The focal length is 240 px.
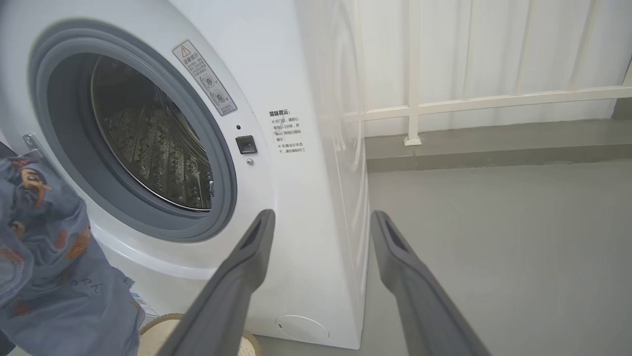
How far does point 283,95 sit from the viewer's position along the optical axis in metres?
0.221

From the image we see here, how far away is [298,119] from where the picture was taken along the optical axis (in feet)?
0.755

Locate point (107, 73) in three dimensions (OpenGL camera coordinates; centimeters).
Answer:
(-34.8, 17.6, -38.2)

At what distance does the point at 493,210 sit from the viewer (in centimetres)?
69.8

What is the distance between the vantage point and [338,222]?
0.302m

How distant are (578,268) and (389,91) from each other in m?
0.734

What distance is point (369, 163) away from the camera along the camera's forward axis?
0.971 meters

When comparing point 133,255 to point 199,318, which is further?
point 133,255

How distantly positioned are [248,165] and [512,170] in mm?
926

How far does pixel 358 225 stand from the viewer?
0.467 m

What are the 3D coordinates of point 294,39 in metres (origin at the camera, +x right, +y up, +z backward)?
(-0.018, 0.114, -0.195)

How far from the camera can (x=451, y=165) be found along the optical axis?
2.953ft

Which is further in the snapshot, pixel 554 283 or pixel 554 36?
pixel 554 36

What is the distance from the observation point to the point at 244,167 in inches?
11.75

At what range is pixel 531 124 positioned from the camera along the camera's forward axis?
3.007 feet

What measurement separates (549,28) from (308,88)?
3.214 ft

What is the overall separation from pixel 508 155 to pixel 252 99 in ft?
3.130

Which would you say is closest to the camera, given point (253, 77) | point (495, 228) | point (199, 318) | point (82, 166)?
point (199, 318)

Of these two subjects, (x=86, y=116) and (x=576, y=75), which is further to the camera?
(x=576, y=75)

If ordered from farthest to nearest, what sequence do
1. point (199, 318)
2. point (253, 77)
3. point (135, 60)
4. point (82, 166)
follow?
point (82, 166), point (135, 60), point (253, 77), point (199, 318)

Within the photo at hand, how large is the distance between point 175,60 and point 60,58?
16.8 centimetres

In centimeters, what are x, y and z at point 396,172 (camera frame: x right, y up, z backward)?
(32.4, 2.6, -96.5)

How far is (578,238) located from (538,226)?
0.272 feet
